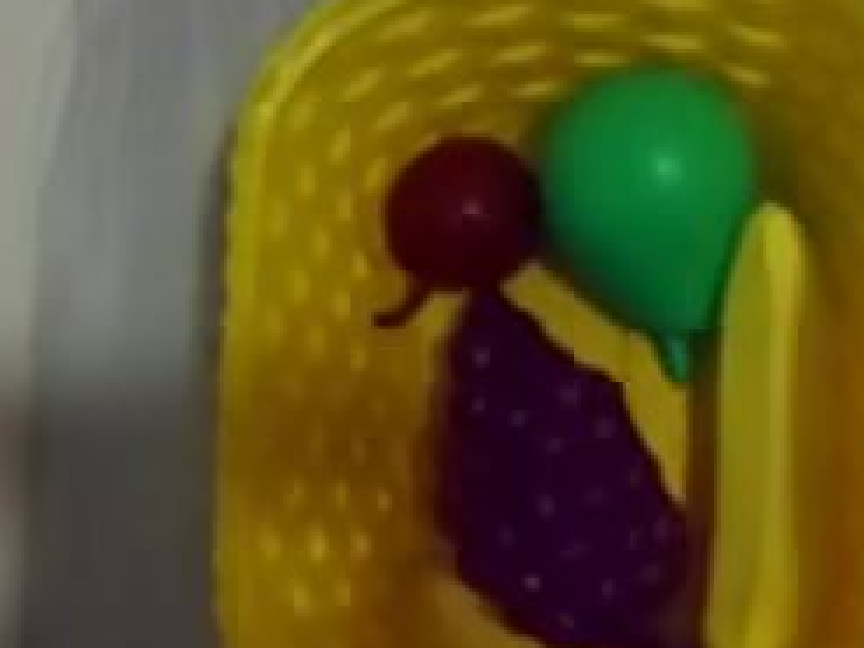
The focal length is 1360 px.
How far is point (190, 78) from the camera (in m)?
0.522
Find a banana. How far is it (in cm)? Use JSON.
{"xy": [757, 460], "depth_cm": 37.8}
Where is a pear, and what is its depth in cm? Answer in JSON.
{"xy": [648, 183], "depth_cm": 40.2}
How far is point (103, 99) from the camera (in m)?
0.524
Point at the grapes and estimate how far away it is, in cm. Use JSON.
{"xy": [557, 492], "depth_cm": 39.0}
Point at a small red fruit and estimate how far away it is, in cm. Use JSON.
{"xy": [463, 208], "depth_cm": 42.6}
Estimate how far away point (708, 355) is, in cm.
42.8
